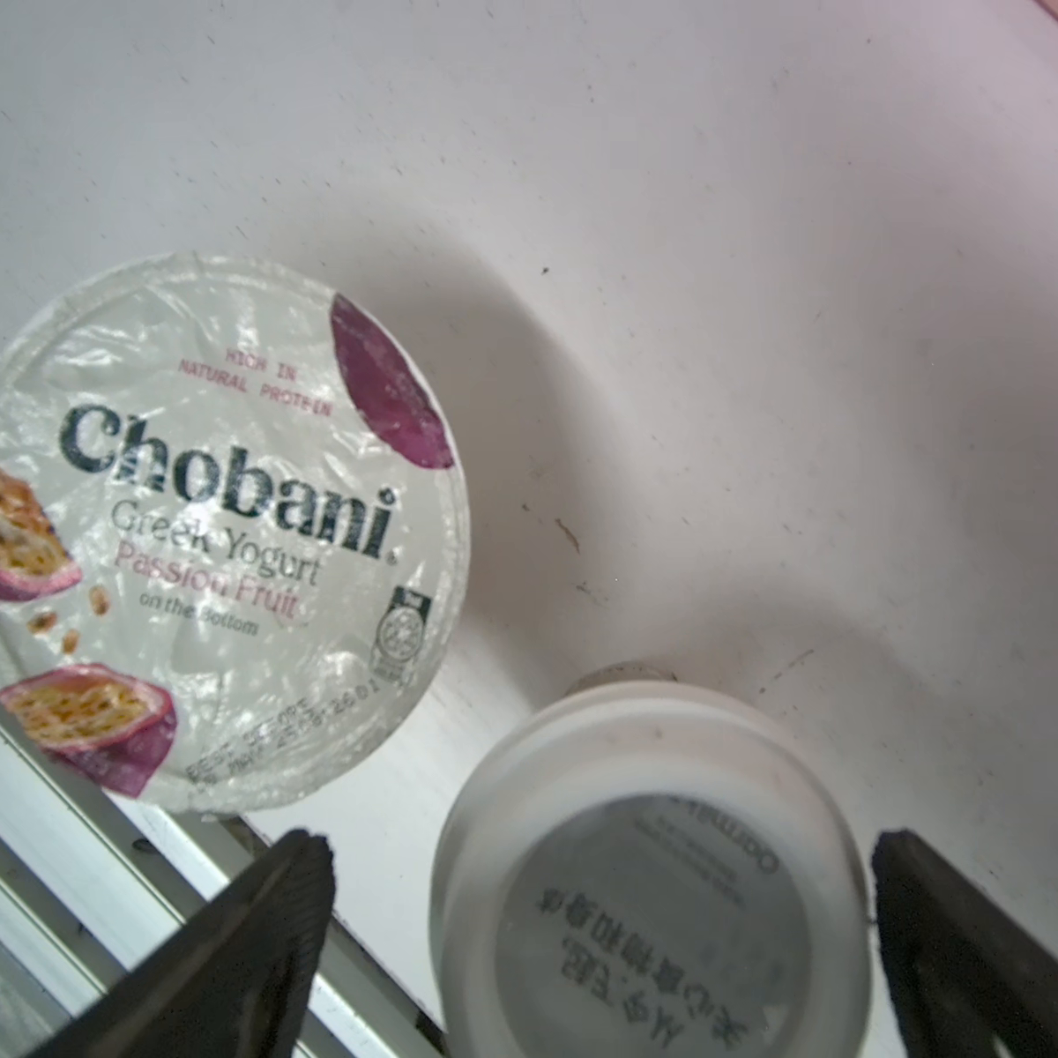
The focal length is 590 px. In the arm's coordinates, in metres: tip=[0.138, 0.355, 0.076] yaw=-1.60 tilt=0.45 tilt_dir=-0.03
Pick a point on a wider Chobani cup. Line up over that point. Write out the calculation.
Wider Chobani cup: at (210, 531)
Going straight down, the gripper lands at: (583, 721)
Error right in the image ≈ -0.068 m
Error up in the image ≈ 0.049 m
Image right, in the arm's axes = (cos(yaw), sin(yaw)) = (cos(-1.60), sin(-1.60)) = (-0.029, -1.000)
Image up, in the arm's axes = (-sin(yaw), cos(yaw)) = (1.000, -0.029)
Move = error right × image right + error up × image up = -0.068 × (-0.029, -1.000) + 0.049 × (1.000, -0.029) = (0.051, 0.067) m
New position = tip + move = (0.138, 0.355) + (0.051, 0.067) = (0.189, 0.422) m
Length of the move = √(0.051² + 0.067²) = 0.084 m
Lined up before moving (within 0.02 m)? 0.084 ≥ 0.02, so no
